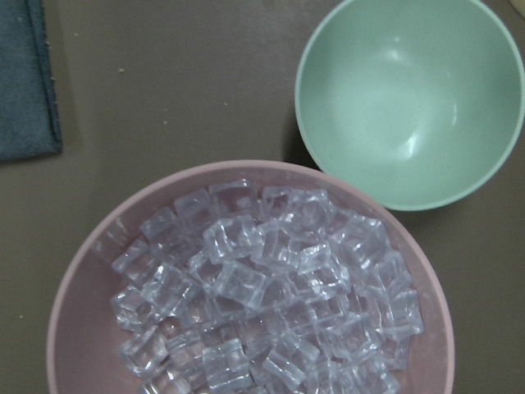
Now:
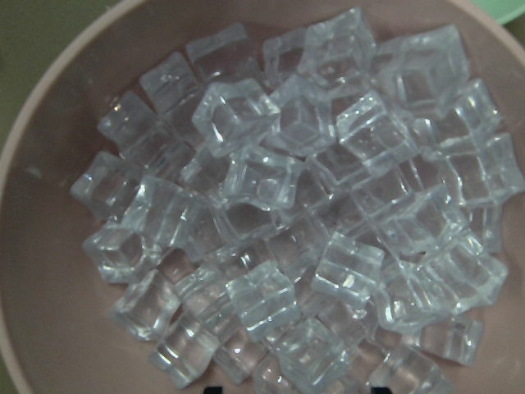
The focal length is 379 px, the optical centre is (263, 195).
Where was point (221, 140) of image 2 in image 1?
[218, 253]
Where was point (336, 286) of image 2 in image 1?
[280, 370]
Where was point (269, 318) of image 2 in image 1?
[228, 382]
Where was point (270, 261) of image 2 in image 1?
[238, 339]
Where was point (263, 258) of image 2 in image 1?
[234, 335]
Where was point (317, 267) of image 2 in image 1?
[269, 352]
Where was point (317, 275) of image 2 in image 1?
[268, 358]
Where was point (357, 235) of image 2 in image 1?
[304, 334]
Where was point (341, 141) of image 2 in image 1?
[300, 273]
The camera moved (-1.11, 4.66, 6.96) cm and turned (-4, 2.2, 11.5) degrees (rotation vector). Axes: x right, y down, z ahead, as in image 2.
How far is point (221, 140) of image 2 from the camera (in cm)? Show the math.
Match in image 1: (218, 253)
Lens distortion: small
Without the rotation = (218, 253) rotated by (4, -2.2, -11.5) degrees = (214, 236)
Parallax in y = 236 - 140 = 96 px
Pixels from centre = 236 - 195 = 41 px
Depth = (focal length * move down - pixels from centre * move ahead) / parallax = (379 * 4.66 - 41 * 6.96) / 96 = (1766.14 - 285.36) / 96 = 1480.78 / 96 = 15.4 cm
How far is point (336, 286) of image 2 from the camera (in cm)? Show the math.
Match in image 1: (280, 370)
Lens distortion: small
Without the rotation = (280, 370) rotated by (4, -2.2, -11.5) degrees = (296, 333)
Parallax in y = 333 - 286 = 47 px
Pixels from centre = 333 - 195 = 138 px
Depth = (focal length * move down - pixels from centre * move ahead) / parallax = (379 * 4.66 - 138 * 6.96) / 47 = (1766.14 - 960.48) / 47 = 805.66 / 47 = 17.1 cm
